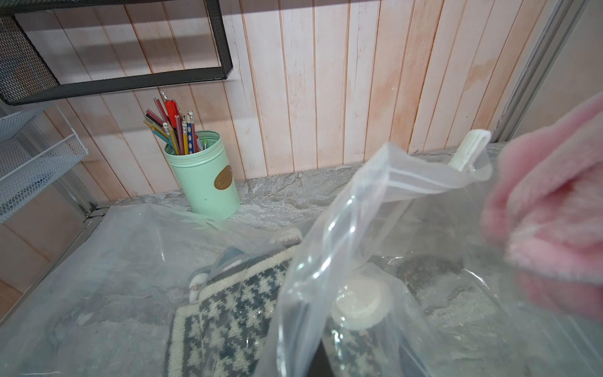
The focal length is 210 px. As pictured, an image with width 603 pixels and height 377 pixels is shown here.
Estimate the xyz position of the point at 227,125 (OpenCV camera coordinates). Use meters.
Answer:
(-0.163, -0.148, 0.501)

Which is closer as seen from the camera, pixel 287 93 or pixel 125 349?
pixel 125 349

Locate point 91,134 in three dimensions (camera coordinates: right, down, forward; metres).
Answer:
(-0.456, -0.122, 0.470)

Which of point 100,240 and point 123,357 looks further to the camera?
point 100,240

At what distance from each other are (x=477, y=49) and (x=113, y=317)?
0.87 meters

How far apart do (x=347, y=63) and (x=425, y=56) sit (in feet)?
0.60

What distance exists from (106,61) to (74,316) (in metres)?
0.42

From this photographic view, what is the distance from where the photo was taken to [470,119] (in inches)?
22.91

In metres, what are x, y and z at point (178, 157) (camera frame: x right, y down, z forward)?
(-0.200, -0.056, 0.359)

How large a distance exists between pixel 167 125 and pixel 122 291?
26.8 cm

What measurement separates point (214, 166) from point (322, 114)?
286mm

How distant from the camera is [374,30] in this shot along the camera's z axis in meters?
0.44

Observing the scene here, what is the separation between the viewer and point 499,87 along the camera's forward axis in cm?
54.3

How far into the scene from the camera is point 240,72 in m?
0.45

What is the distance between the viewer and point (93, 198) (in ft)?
1.81

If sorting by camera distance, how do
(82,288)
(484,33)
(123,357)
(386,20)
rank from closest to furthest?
(123,357)
(82,288)
(386,20)
(484,33)

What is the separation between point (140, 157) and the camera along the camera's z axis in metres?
0.51

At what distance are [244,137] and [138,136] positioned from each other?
239 millimetres

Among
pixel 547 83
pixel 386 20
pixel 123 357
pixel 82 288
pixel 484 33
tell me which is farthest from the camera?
pixel 547 83

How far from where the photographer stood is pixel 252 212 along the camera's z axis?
0.46 metres

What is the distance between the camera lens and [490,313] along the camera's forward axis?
0.28 m

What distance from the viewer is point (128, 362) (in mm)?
277
